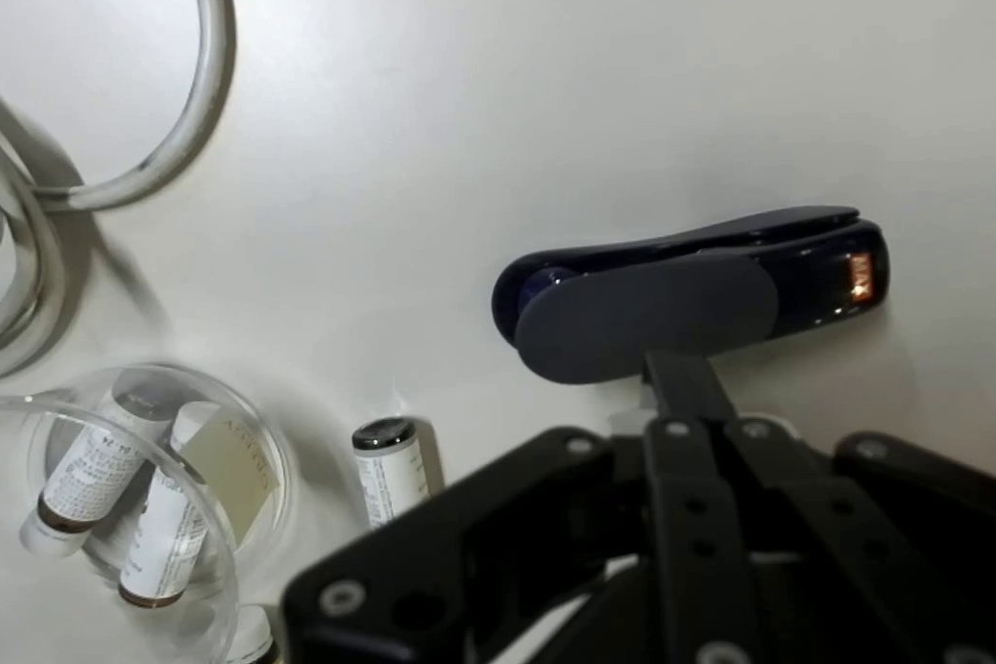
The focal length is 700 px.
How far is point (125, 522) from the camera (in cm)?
28.5
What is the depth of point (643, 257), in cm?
24.7
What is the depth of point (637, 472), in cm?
12.4
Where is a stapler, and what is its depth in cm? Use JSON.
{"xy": [708, 290], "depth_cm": 21.2}
